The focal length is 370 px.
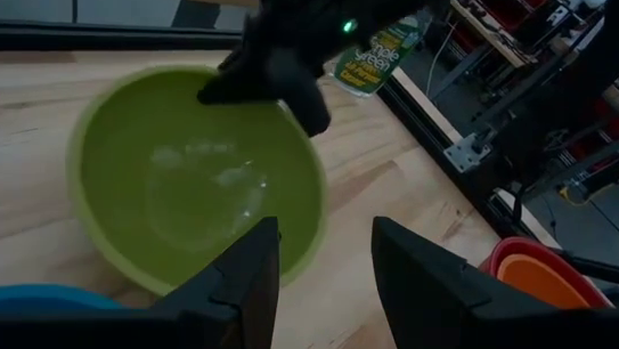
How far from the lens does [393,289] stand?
0.089 m

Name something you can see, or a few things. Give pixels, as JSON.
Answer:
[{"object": "spray bottle", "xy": [375, 58]}]

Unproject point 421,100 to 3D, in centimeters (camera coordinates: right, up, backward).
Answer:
(24.7, 16.3, -82.6)

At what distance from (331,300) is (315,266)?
0.038m

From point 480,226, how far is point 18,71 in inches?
26.63

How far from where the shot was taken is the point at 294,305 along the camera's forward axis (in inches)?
13.69

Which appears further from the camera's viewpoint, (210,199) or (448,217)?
(448,217)

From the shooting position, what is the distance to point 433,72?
368.5cm

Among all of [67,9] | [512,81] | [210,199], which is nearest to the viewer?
[210,199]

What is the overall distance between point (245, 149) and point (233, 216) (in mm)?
59

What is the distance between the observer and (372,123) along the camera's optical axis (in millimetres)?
643

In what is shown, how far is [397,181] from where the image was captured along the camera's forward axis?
0.578 metres

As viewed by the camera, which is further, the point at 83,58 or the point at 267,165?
the point at 83,58

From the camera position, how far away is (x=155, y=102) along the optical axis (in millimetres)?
295

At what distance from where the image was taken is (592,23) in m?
2.243

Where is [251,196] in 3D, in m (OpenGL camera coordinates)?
(-0.051, -0.019, -0.321)

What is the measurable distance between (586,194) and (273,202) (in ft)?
13.883

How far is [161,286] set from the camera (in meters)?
0.207
